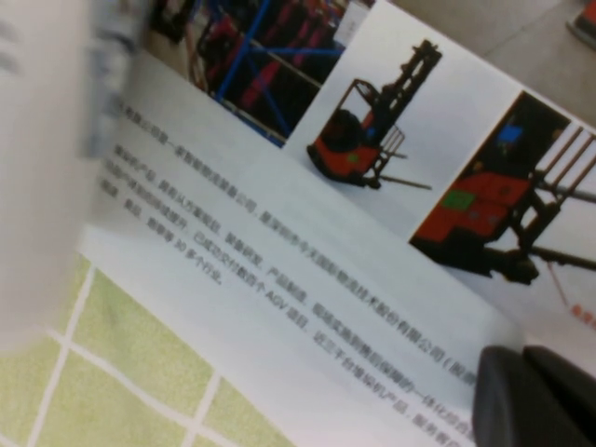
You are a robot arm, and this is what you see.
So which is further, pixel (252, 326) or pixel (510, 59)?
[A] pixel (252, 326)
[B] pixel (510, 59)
A
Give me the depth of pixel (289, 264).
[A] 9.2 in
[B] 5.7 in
B
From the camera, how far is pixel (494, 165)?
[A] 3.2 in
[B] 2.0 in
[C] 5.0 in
C
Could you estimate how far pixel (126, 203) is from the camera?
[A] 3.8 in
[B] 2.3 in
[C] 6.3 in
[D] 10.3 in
C
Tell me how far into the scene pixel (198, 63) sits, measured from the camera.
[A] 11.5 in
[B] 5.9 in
B
